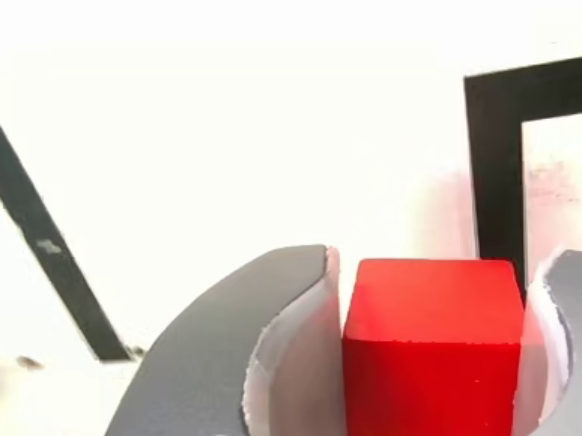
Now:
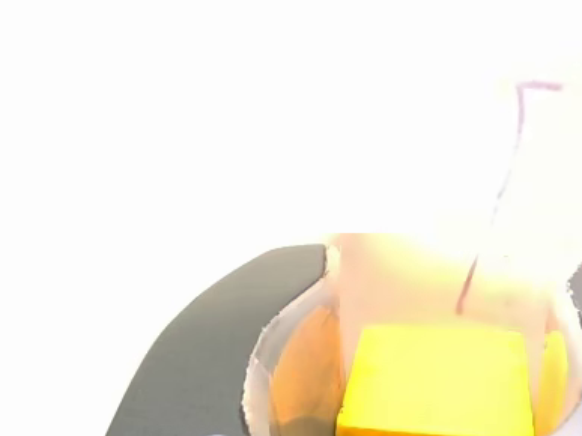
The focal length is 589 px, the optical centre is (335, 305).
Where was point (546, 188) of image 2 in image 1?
out of view
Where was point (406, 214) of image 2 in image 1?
out of view
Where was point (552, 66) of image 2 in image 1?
out of view
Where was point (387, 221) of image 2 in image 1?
out of view
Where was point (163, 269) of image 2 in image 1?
out of view
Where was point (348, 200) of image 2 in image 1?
out of view
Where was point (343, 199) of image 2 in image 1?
out of view
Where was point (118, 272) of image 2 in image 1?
out of view
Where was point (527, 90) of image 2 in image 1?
out of view
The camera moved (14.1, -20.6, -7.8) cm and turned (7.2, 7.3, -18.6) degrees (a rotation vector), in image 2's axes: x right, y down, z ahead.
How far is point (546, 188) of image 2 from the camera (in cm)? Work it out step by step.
Match in image 1: out of view, so can't triangulate
Estimated depth ≈ 14.5 cm
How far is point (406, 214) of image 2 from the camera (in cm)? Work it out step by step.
Match in image 1: out of view, so can't triangulate
Estimated depth ≈ 15.5 cm
